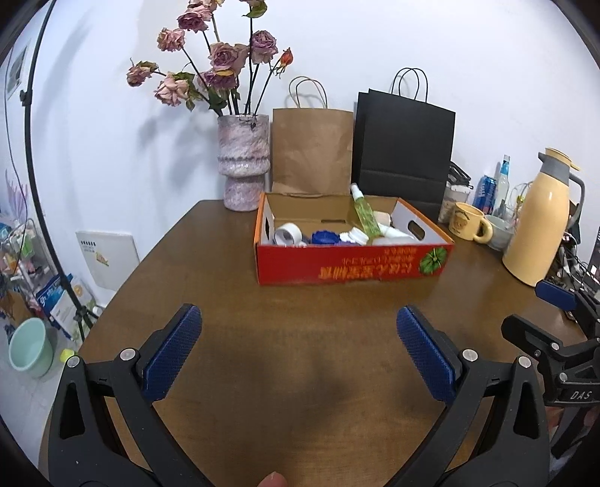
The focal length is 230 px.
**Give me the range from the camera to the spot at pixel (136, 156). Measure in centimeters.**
Maybe 58.1 cm.

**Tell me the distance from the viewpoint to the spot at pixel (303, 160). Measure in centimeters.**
54.6 cm, roughly.

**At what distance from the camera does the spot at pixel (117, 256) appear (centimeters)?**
75.7 cm, roughly.

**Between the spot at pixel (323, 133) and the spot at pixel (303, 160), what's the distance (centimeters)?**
About 8.3 cm.

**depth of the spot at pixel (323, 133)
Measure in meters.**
The depth is 0.518 m.

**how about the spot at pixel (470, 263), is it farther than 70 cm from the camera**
no

